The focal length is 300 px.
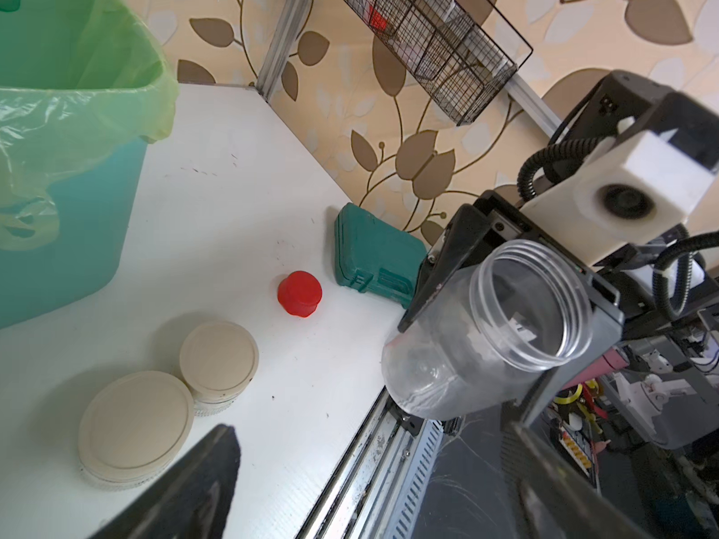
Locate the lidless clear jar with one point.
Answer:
[476,335]

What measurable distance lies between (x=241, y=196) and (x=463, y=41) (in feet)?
1.62

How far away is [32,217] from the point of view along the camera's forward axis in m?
0.17

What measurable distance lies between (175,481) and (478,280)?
131 millimetres

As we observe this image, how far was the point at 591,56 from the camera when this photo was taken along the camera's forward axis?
1.675 ft

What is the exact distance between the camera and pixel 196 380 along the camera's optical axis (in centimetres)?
30.0

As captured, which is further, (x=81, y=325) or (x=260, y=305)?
(x=260, y=305)

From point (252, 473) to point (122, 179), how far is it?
308mm

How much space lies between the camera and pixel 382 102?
732mm

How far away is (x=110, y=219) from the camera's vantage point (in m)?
0.28

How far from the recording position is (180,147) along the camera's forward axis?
0.55 metres

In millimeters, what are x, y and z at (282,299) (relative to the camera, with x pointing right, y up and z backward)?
(-122, -45, -486)

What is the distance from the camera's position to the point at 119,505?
278 mm

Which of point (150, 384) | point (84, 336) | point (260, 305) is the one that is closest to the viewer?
point (150, 384)

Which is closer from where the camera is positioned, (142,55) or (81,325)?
(142,55)

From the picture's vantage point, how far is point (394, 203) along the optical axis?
812 millimetres

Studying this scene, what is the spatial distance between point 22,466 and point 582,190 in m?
0.45

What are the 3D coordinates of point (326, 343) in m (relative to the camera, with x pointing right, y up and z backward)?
(-0.053, -0.115, -0.498)
